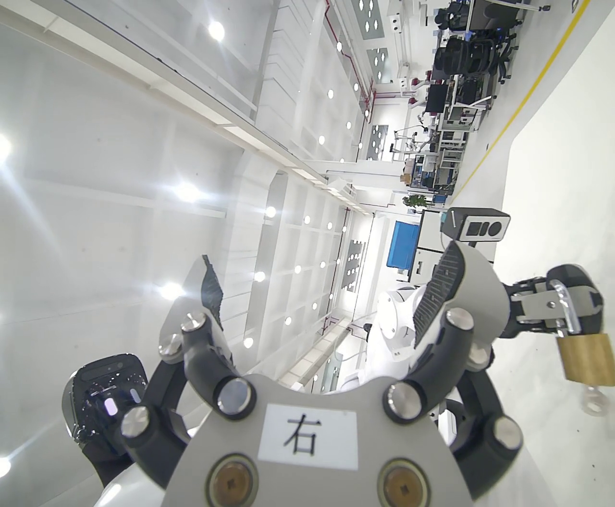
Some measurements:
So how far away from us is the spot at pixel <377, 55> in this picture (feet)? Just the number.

18.6

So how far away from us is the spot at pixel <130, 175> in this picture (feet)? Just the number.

9.5

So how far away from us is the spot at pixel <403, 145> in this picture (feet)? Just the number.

18.5

